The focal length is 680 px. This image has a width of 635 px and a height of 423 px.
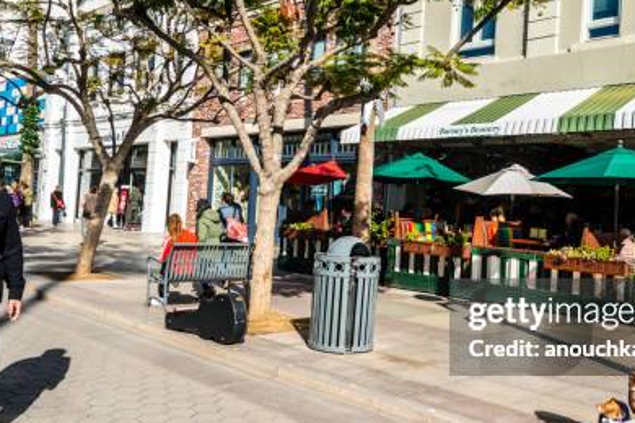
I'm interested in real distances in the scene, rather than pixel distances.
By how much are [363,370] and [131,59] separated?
2004 centimetres

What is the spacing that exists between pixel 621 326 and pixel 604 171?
2.39 meters

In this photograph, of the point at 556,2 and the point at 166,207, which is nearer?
the point at 556,2

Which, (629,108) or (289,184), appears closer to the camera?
(629,108)

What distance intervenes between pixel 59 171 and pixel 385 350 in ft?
93.7

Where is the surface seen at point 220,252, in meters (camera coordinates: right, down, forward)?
(-1.39, 0.60, 9.99)

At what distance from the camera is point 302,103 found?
2014 cm

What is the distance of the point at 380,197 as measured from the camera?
674 inches

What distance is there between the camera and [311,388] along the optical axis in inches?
251

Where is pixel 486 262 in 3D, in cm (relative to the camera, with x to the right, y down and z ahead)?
(279, 85, 1115)

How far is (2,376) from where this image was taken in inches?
248

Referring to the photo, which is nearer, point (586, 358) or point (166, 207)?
point (586, 358)

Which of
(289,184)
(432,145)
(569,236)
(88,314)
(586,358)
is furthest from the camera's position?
(289,184)

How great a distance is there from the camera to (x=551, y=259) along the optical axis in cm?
998

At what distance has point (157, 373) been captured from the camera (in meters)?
6.67

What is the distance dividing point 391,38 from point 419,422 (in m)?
13.6

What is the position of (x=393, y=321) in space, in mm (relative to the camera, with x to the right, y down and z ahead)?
(1065, 1541, 9527)

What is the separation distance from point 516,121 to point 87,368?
8.84 m

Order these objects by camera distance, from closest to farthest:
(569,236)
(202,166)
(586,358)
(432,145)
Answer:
(586,358) < (569,236) < (432,145) < (202,166)

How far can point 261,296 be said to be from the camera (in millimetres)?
8686

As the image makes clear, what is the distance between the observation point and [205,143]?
80.0 feet

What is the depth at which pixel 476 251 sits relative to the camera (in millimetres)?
11204

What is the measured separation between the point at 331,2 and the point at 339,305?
4.15 meters
